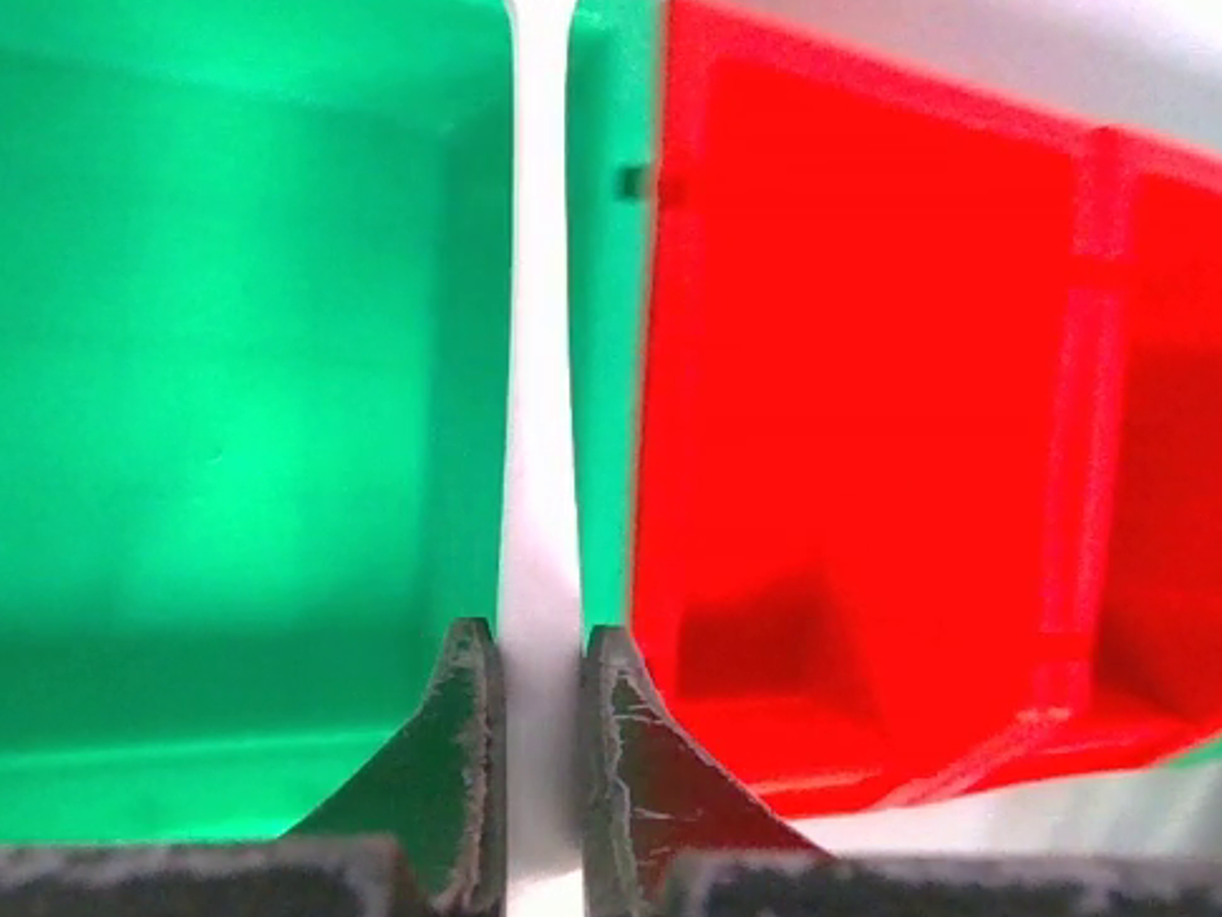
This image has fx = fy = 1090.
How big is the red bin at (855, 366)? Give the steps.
Real size ≈ 17.5 cm
Opposite edges: (856, 806), (900, 71)
Size in the image = √((900 - 856)² + (806 - 71)²) = 736 px
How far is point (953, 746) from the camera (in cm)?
26.4
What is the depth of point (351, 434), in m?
0.250
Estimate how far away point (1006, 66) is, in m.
0.342
